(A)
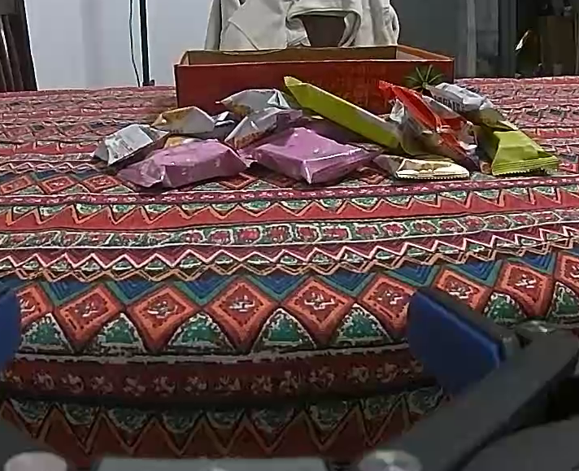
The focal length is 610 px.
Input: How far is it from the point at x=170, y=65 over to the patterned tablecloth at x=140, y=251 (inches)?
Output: 78.1 in.
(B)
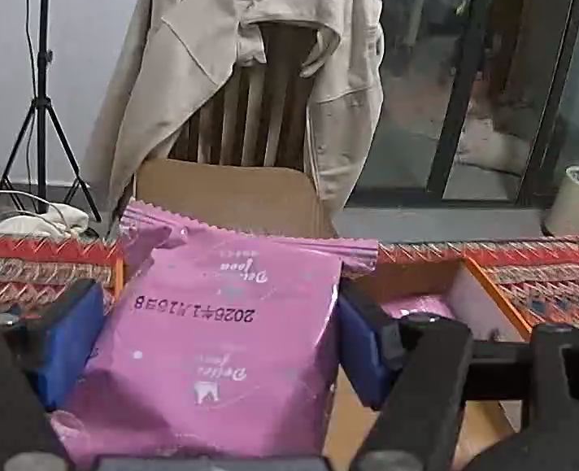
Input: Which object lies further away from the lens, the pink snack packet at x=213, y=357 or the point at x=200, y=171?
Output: The point at x=200, y=171.
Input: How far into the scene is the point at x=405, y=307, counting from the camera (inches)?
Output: 22.1 in.
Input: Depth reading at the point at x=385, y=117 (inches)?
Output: 88.1 in.
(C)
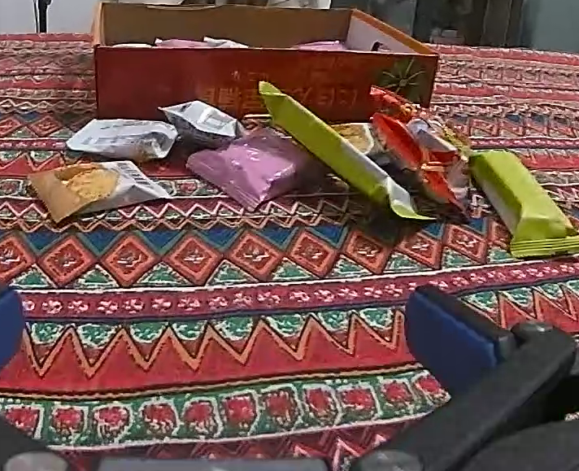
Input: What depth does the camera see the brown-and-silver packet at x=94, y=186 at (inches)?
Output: 14.9 in.
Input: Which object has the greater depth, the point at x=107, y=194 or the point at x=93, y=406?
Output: The point at x=107, y=194.
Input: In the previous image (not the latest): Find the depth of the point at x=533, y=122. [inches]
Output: 95.1 in.
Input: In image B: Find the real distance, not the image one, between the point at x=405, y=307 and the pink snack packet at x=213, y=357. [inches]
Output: 18.2 in.
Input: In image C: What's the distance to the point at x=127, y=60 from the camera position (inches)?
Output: 18.8 in.
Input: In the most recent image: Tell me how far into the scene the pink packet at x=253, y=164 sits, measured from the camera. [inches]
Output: 16.4 in.
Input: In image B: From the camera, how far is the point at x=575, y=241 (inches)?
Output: 30.4 in.
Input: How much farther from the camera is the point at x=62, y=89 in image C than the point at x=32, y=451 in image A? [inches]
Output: 20.0 in.
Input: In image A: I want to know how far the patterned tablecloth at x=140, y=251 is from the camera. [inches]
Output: 13.4 in.
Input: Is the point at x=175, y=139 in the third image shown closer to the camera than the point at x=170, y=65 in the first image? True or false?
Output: True.
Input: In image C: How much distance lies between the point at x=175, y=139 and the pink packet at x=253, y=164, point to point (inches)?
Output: 2.6 in.
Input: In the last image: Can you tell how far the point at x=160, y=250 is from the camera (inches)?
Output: 13.7 in.
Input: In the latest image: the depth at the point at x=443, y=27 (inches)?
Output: 99.6 in.
